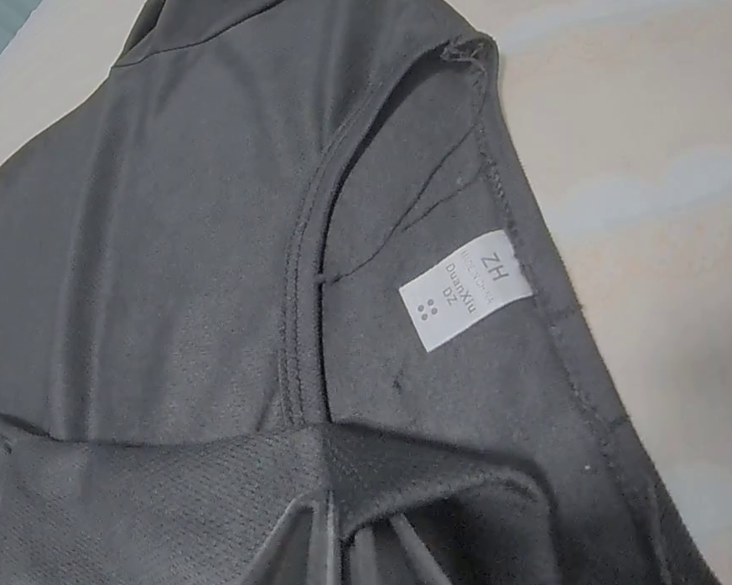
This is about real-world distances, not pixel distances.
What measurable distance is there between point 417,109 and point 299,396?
0.098 metres

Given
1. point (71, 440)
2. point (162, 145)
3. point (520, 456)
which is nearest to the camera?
point (520, 456)

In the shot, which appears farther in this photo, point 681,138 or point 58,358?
point 58,358

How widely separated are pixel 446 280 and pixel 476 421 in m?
0.036

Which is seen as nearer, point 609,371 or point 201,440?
point 609,371

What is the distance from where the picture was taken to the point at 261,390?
0.122 metres

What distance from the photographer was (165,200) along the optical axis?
0.572ft

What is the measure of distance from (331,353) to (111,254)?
0.123m

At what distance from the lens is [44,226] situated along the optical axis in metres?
0.215

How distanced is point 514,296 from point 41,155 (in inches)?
13.09

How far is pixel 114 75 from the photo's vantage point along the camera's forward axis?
247 mm

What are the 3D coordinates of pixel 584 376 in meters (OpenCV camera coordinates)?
(0.049, 0.019, 0.093)

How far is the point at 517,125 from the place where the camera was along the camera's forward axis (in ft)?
0.415

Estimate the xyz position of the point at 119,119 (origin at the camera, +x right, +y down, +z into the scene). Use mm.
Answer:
(-144, -101, 220)

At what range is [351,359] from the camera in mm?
117

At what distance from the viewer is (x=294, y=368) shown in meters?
0.121

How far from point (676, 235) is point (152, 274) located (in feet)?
0.574

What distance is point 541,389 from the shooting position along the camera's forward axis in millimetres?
94

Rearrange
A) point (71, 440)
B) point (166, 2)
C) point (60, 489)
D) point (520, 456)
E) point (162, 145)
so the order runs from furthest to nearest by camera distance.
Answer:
point (166, 2)
point (162, 145)
point (71, 440)
point (60, 489)
point (520, 456)

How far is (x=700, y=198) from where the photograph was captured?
0.098 m

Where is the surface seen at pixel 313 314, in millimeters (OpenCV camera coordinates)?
(-15, 6, 125)

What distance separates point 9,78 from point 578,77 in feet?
2.556

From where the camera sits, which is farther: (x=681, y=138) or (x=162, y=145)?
(x=162, y=145)
